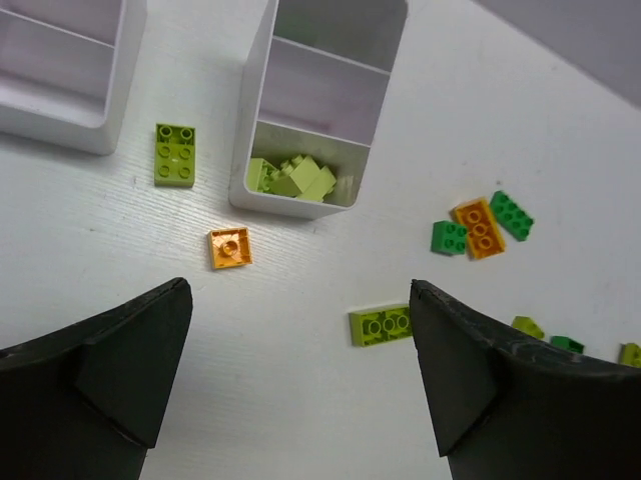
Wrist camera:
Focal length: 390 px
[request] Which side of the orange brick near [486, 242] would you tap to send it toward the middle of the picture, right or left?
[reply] Right
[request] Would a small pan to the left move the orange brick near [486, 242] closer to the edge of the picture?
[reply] Yes
